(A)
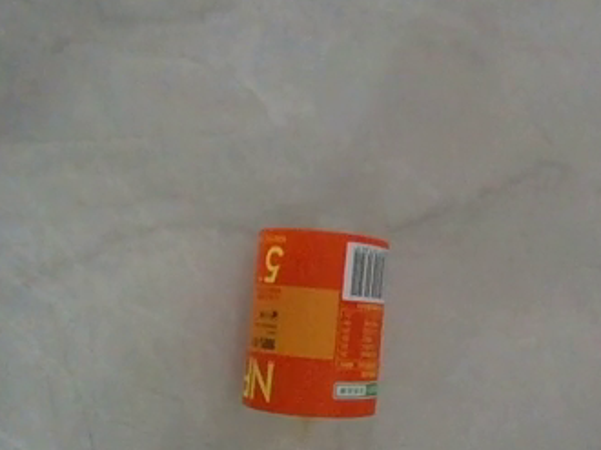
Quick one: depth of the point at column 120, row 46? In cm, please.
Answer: ~36.1 centimetres
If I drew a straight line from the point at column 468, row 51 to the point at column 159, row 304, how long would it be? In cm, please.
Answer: ~21.6 centimetres
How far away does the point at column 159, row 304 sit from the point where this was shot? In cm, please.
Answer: ~34.2 centimetres
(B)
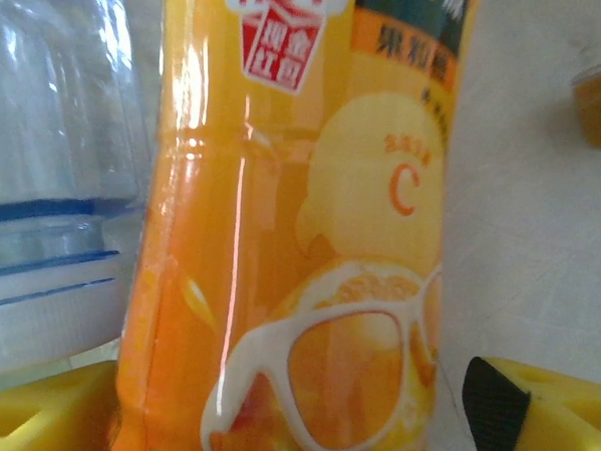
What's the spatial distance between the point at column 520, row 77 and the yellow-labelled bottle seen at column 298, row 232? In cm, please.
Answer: ~9.7 centimetres
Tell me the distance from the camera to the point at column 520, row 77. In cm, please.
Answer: ~11.3 centimetres
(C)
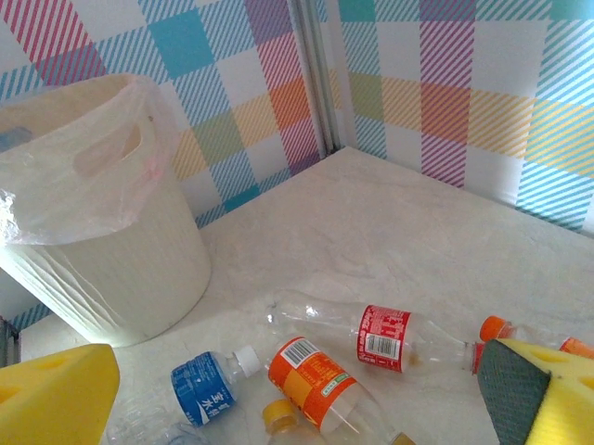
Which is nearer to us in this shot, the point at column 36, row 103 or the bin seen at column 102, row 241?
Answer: the bin seen at column 102, row 241
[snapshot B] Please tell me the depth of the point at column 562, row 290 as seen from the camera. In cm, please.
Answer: ~11.1 centimetres
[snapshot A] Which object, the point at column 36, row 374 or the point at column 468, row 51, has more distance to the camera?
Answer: the point at column 468, row 51
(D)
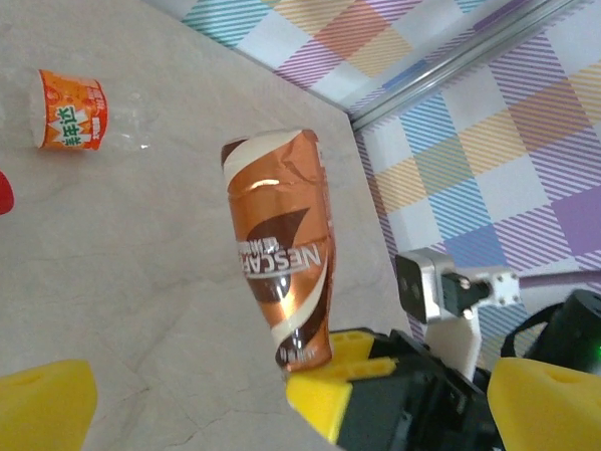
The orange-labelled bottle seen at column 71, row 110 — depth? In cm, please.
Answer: ~27.6 centimetres
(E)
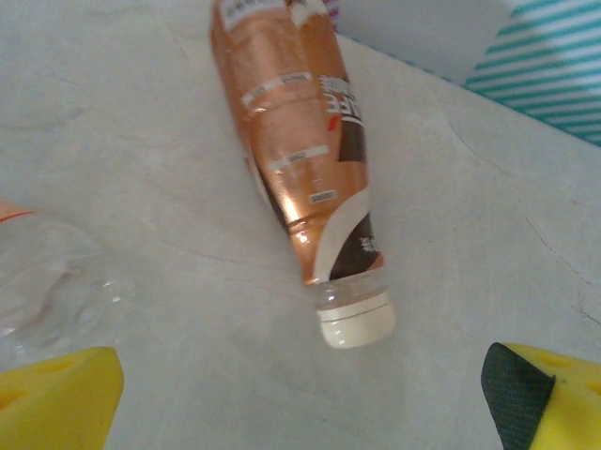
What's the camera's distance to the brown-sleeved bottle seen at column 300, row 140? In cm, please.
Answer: ~14.6 centimetres
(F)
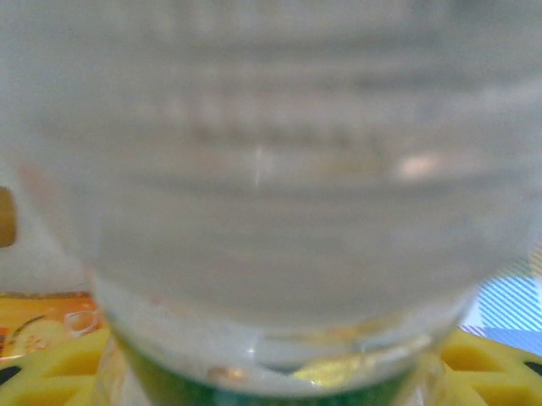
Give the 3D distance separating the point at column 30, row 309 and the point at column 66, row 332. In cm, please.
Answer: ~2.4 centimetres
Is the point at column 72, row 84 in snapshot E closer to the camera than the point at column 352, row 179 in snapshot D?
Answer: yes
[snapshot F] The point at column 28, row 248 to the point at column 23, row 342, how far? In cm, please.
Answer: ~8.2 centimetres
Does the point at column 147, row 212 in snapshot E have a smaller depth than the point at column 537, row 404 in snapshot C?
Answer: no
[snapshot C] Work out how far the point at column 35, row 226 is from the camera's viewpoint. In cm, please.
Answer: ~33.6 centimetres
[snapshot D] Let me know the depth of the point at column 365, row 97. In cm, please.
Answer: ~78.0 centimetres
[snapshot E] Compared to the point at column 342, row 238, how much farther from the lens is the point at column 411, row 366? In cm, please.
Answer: ~2.3 centimetres
